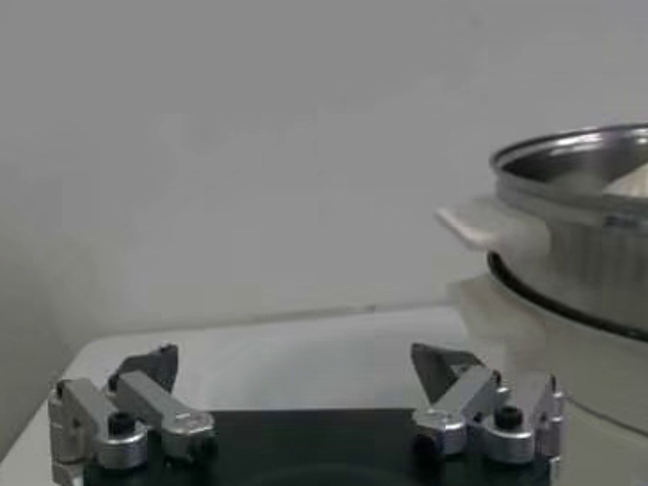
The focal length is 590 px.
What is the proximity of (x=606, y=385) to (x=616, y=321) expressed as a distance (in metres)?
0.040

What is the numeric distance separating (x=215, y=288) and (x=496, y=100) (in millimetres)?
393

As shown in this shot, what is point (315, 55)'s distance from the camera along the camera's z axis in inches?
25.05

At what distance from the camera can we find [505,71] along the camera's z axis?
66.0cm

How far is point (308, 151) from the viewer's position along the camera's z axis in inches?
26.34

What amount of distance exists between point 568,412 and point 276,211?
1.347 feet

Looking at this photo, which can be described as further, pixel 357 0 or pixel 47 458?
pixel 357 0

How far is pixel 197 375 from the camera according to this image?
23.79 inches

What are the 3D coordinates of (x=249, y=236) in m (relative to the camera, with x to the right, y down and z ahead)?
(-0.091, -0.008, 0.695)

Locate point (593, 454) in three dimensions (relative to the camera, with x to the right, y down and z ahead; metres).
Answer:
(0.149, 0.118, 0.344)

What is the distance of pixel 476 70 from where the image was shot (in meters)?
0.657

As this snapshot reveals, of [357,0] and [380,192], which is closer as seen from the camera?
[357,0]

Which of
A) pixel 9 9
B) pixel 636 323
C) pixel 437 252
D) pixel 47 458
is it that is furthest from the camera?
pixel 437 252

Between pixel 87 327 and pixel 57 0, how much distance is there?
38.7cm

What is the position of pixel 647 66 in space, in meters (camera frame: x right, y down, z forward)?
(0.357, -0.197, 0.674)

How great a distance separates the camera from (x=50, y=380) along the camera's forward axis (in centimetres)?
73.1

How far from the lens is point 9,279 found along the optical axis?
0.685 meters

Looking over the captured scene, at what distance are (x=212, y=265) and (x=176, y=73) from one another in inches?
9.01

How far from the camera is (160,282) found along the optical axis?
70.4 centimetres

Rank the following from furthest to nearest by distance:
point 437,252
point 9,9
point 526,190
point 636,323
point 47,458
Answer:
point 437,252 > point 9,9 > point 47,458 > point 526,190 > point 636,323

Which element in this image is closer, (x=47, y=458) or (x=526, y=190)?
(x=526, y=190)

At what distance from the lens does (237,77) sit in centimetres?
63.6

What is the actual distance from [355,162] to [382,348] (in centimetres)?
21.1
